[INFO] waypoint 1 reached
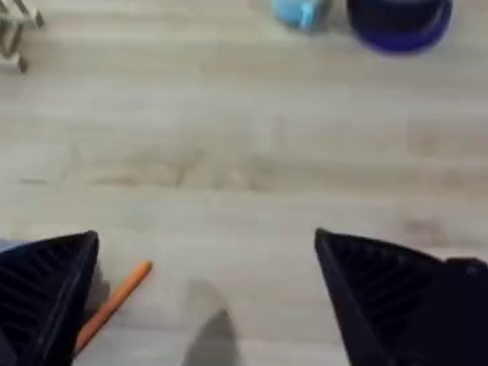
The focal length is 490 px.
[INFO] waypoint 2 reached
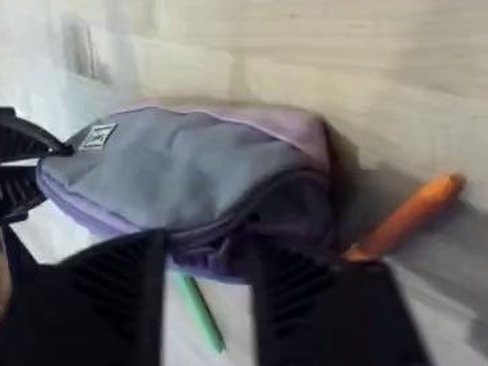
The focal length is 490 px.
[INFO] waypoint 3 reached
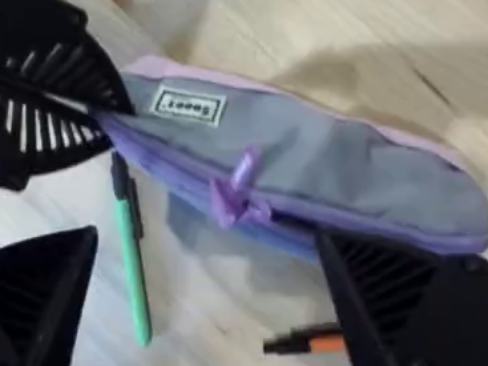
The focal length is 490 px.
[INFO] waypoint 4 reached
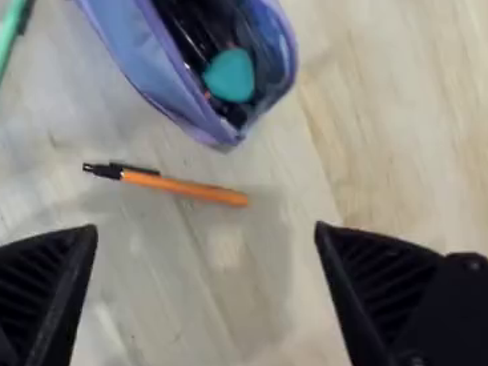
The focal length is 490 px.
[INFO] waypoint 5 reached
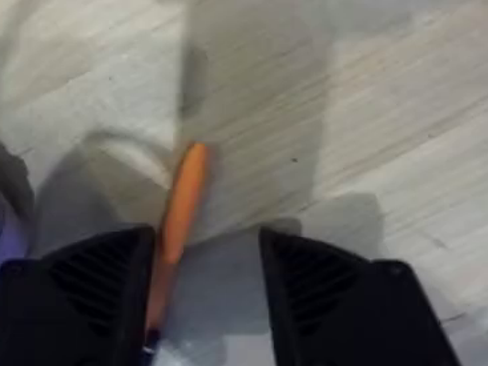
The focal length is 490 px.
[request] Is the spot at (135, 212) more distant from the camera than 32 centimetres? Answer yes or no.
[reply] No.
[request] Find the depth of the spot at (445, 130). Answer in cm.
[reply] Approx. 21 centimetres.
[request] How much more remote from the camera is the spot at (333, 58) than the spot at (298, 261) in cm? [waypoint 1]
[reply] Approx. 9 centimetres.
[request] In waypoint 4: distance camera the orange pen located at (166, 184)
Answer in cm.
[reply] Approx. 41 centimetres.
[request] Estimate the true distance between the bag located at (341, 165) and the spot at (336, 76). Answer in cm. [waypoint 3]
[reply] Approx. 9 centimetres.
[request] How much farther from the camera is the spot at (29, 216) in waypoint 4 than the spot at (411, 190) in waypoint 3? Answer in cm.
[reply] 16 centimetres.
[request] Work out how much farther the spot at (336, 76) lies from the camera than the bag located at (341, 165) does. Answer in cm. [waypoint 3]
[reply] Approx. 7 centimetres.
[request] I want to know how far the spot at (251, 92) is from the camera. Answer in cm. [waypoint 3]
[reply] Approx. 27 centimetres.
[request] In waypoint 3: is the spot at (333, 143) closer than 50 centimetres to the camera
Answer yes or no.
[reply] Yes.
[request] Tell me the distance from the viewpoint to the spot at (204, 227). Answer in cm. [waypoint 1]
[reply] Approx. 45 centimetres.
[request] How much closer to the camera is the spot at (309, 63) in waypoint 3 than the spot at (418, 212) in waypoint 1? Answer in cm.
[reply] 14 centimetres.
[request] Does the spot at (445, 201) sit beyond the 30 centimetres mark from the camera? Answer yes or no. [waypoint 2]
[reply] No.
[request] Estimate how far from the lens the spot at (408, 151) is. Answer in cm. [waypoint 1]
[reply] Approx. 47 centimetres.
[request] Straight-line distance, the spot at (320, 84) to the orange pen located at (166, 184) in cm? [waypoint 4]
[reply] Approx. 16 centimetres.
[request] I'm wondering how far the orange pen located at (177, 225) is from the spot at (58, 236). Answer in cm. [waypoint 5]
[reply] Approx. 5 centimetres.
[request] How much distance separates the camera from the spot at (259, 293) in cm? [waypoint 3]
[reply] Approx. 34 centimetres.
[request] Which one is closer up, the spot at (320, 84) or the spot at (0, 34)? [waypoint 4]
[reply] The spot at (0, 34).
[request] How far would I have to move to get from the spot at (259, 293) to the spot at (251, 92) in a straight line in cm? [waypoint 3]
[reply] Approx. 14 centimetres.
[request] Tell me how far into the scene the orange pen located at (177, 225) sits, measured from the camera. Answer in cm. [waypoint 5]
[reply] Approx. 21 centimetres.
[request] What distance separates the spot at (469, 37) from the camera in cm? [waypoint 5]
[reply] Approx. 20 centimetres.
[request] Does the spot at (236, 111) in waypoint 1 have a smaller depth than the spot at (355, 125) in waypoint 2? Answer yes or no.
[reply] No.
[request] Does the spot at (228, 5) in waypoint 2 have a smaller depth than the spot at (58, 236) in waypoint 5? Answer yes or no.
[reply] No.
